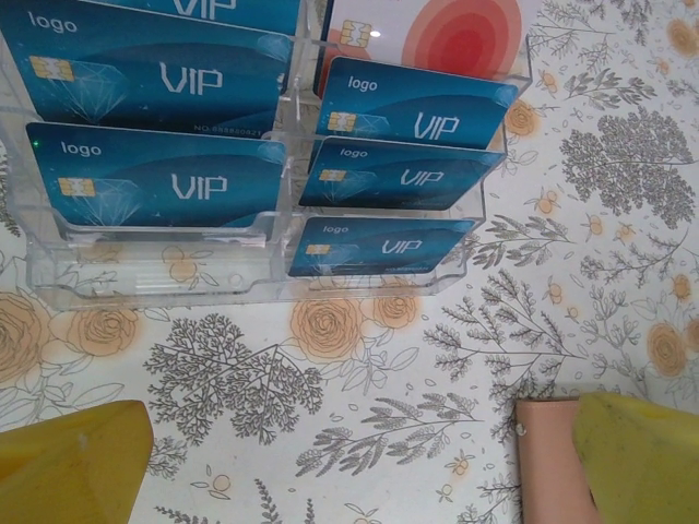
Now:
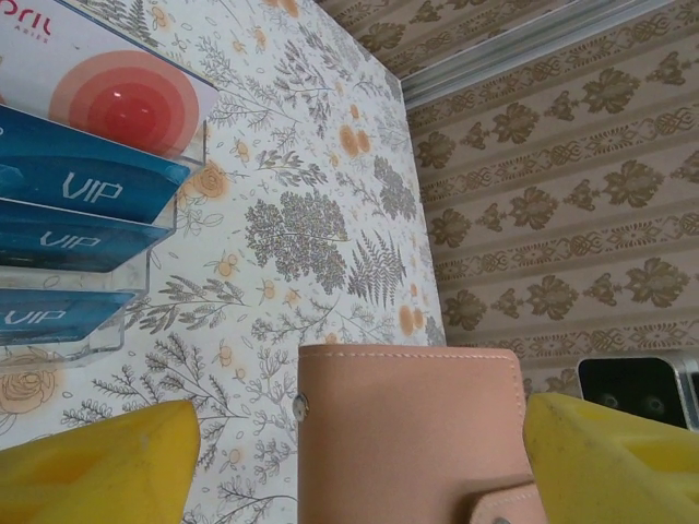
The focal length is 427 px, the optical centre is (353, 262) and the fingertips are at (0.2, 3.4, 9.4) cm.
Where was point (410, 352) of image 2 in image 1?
out of view
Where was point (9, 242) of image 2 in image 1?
[381, 184]
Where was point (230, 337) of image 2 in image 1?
[559, 275]
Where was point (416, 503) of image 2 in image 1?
out of view
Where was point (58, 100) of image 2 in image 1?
[407, 48]
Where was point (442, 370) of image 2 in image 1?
out of view
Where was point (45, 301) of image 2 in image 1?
[409, 231]
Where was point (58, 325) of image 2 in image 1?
[416, 255]
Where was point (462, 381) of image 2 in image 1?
out of view
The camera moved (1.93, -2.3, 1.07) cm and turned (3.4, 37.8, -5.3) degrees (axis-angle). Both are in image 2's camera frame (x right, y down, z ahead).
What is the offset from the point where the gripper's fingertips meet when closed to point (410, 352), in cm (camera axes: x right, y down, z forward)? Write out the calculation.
In image 1: out of view, so can't triangulate
Estimated depth ≈ 12.2 cm
Right of the camera = (x − centre x) × depth / focal length = (410 − 353) × 12.2 / 427 = 1.6 cm
Down from the camera = (y − centre y) × depth / focal length = (352 − 262) × 12.2 / 427 = 2.6 cm
From the fingertips = (right, down, depth) − fingertips = (1.6, 2.6, 12.2) − (0.2, 3.4, 9.4) = (1.4, -0.8, 2.8) cm
Between the fingers? no
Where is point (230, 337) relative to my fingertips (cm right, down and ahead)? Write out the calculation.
In image 1: (559, 275)
Lens distortion: small
Without the rotation = (559, 275) rotated by (-3.4, -37.8, 5.3) degrees = (259, 304)
Shift in y = 304 − 337 = -33 px
Pixels from centre = 304 − 262 = 42 px
Depth = (focal length × move down − pixels from centre × move ahead) / shift = (427 × (-2.3) − 42 × 1.07) / (-33) = (-982.1 − 44.94) / (-33) = -1027.04 / (-33) = 31.1 cm
Right of the camera = (x − centre x) × depth / focal length = (230 − 353) × 31.1 / 427 = -9.0 cm
Down from the camera = (y − centre y) × depth / focal length = (337 − 262) × 31.1 / 427 = 5.5 cm
From the fingertips = (right, down, depth) − fingertips = (-9.0, 5.5, 31.1) − (0.2, 3.4, 9.4) = (-9.2, 2.1, 21.7) cm
Between the fingers? no
